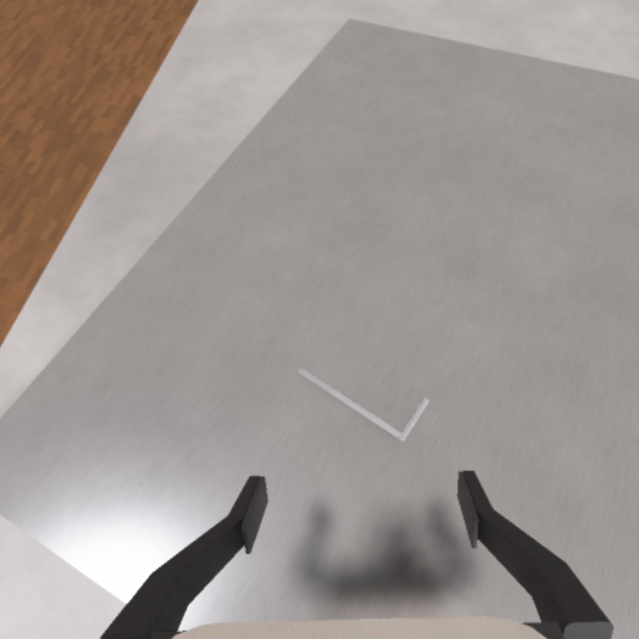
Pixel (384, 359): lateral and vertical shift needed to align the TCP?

Right by 0.5 inches, up by 0.5 inches

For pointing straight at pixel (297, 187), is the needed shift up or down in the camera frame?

Up

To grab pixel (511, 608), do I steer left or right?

Right

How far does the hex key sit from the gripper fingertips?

3.4 inches

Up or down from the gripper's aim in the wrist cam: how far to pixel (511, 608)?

Down by 3.4 inches

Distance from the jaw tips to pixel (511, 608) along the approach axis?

0.3 inches

